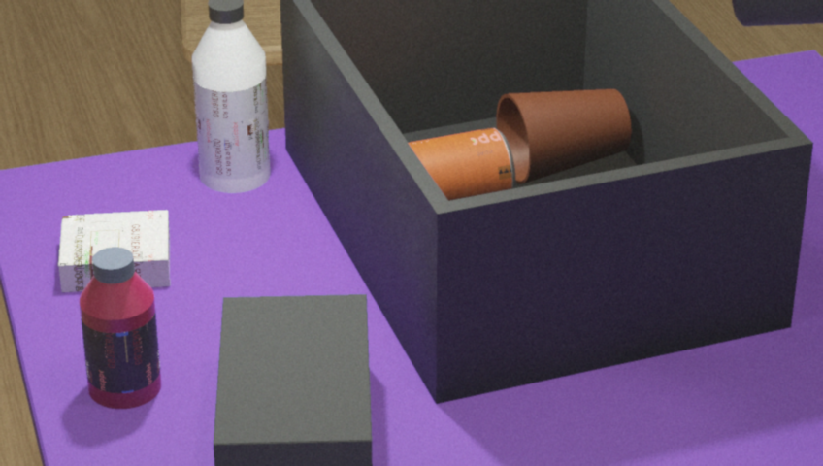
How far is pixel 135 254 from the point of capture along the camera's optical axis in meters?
1.68

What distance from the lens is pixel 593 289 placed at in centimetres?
155.1

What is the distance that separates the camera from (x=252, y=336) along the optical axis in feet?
4.96

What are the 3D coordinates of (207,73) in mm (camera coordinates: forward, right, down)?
(1752, -173, -135)

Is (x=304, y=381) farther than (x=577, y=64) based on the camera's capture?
No

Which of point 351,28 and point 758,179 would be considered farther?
point 351,28

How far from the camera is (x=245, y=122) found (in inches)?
69.95

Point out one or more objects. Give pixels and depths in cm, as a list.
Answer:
- bottle [231, 103]: 176.3 cm

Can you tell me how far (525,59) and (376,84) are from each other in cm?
14.5

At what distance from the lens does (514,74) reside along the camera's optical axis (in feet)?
6.23

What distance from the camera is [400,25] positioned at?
1832mm

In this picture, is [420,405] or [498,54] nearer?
[420,405]

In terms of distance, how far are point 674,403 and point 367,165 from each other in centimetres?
30.1

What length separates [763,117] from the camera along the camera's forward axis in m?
1.59

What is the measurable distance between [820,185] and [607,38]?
0.757ft

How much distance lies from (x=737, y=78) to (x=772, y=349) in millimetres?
216

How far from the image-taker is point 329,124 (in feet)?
5.60

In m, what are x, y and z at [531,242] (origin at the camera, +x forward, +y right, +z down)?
(1.507, 0.087, 0.007)
